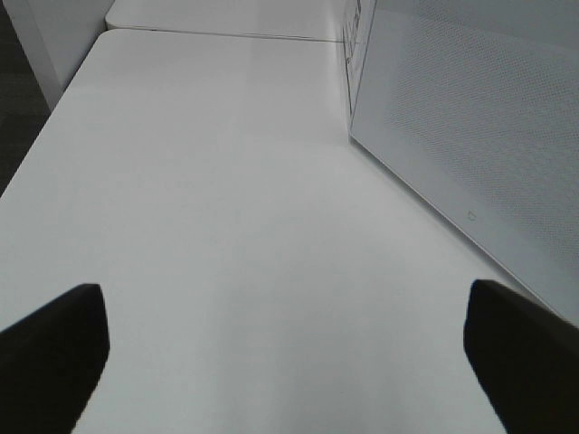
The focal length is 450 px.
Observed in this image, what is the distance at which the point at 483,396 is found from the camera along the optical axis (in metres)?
0.335

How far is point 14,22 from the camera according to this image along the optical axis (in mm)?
517

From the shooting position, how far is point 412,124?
421mm

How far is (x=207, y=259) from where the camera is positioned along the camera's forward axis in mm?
407

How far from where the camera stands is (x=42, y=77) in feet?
1.880

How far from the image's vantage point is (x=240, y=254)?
1.355 ft

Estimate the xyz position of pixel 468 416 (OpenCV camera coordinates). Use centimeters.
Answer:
(13.0, 15.8, 32.5)

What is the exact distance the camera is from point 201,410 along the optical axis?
1.045 feet

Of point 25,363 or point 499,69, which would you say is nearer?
point 25,363

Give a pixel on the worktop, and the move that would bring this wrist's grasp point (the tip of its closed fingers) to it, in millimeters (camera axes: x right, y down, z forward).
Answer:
[227, 208], offset (-61, -21, 330)

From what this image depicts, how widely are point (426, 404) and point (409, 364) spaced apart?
0.099 ft

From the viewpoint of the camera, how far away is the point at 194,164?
49.3 centimetres

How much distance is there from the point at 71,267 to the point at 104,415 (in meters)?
0.136

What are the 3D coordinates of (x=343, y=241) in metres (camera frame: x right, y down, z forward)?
(0.053, 0.043, 0.429)

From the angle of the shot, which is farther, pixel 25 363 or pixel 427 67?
pixel 427 67

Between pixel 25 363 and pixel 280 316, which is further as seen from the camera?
pixel 280 316

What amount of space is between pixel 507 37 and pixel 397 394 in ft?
0.866

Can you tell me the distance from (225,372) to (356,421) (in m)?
0.101
